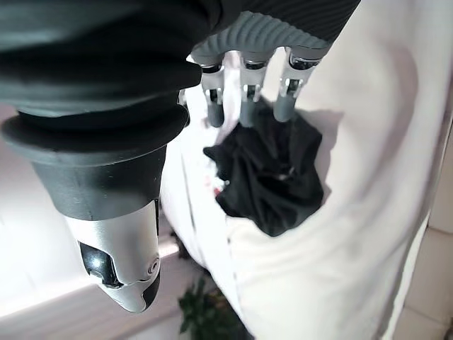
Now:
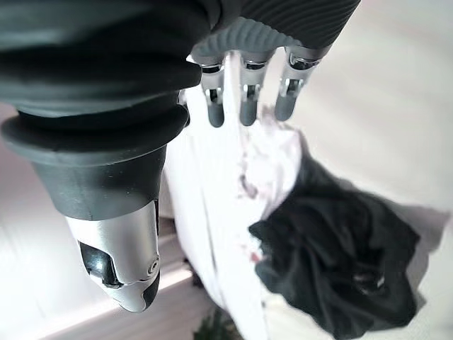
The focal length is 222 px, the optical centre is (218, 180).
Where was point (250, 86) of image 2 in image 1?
on the gripper
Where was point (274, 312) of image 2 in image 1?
[236, 242]
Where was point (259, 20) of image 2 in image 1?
on the gripper
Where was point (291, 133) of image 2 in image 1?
hidden
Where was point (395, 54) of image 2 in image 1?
out of view
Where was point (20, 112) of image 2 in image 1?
on the gripper
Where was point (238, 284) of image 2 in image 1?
[209, 228]
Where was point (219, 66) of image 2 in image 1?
on the gripper
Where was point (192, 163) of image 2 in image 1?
hidden
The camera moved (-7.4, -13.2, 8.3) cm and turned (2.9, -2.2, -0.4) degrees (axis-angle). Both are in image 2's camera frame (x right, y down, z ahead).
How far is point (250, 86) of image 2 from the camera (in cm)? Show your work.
In image 1: it moves with the camera, so can't triangulate
Estimated depth ≈ 15.8 cm
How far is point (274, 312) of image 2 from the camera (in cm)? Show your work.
In image 1: (236, 242)
Lens distortion: small
Without the rotation = (236, 242) rotated by (-2.9, 2.2, 0.4) degrees = (244, 255)
Disparity in y = 255 - 312 = -57 px
Pixels from centre = 255 - 180 = 75 px
Depth = (focal length × move down - pixels from centre × move ahead) / disparity = (222 × (-13.2) - 75 × 8.3) / (-57) = (-2930.4 - 622.5) / (-57) = -3552.9 / (-57) = 62.3 cm
